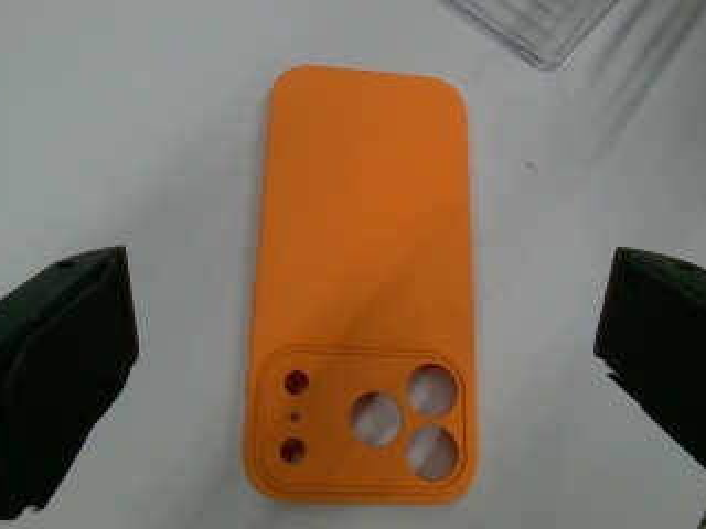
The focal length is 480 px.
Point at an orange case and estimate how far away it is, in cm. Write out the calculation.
Pixel: (362, 283)
Edge pixels: (360, 71), (360, 501)
Span in the image = 501 - 71 = 430 px
True span ≈ 15.2 cm
Depth = focal length × true span / span in the image = 480 × 15.2 / 430 = 17.0 cm
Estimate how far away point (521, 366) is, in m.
0.176
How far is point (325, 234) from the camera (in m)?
0.167
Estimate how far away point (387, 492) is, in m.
0.148
